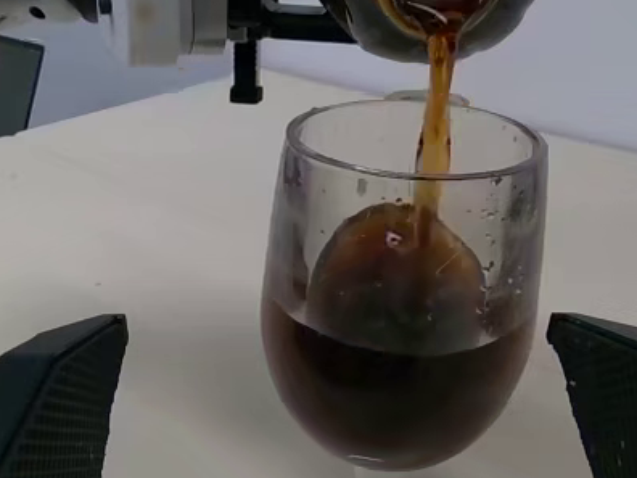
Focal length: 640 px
Looking at this photo, what's the depth of the spot at (x=595, y=461) in cm? Tell me briefly.
About 9.1 cm from the camera.
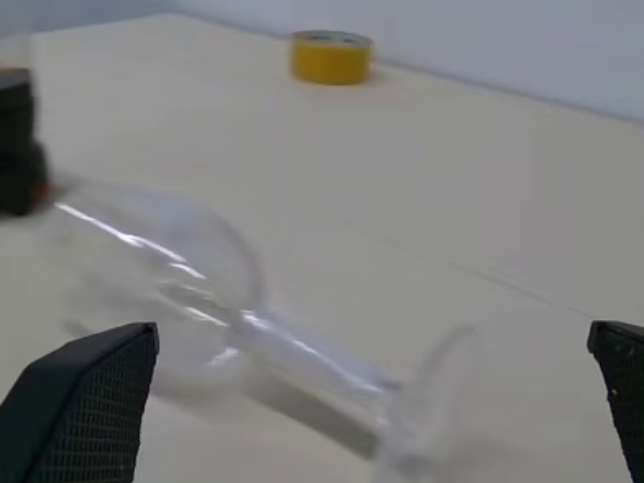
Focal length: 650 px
Looking at this photo, what's the depth of the spot at (x=61, y=475) in cm? Tell me briefly.
About 6.4 cm from the camera.
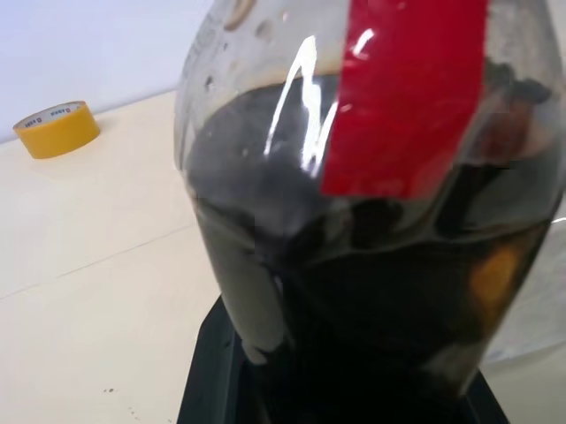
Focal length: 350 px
Looking at this photo, what's the depth of the spot at (x=344, y=201) in cm? Tell me briefly.
About 6.2 cm from the camera.
